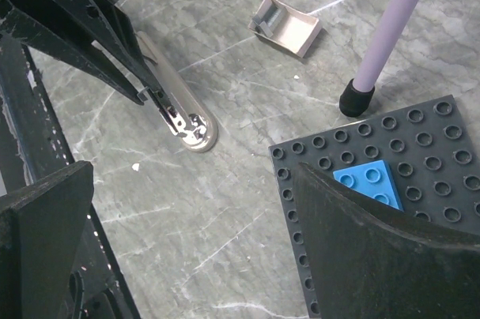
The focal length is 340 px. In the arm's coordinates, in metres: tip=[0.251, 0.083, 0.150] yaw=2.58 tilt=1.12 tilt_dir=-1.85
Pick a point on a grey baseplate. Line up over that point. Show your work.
Grey baseplate: pixel (414, 137)
Going straight down, the gripper lands at: (288, 179)
Offset right in the picture ≈ 0.089 m
Offset up in the picture ≈ 0.025 m
Picture right, in the arm's axes = (cos(yaw), sin(yaw)) = (cos(2.58), sin(2.58)) = (-0.846, 0.533)
Picture up, in the arm's axes = (-sin(yaw), cos(yaw)) = (-0.533, -0.846)
Move = offset right × picture right + offset up × picture up = 0.089 × (-0.846, 0.533) + 0.025 × (-0.533, -0.846) = (-0.089, 0.026) m
New position = tip + move = (0.251, 0.083) + (-0.089, 0.026) = (0.162, 0.109) m
Length of the move = √((-0.089)² + 0.026²) = 0.093 m
Lined up before moving (within 0.02 m)? 0.093 ≥ 0.02, so no
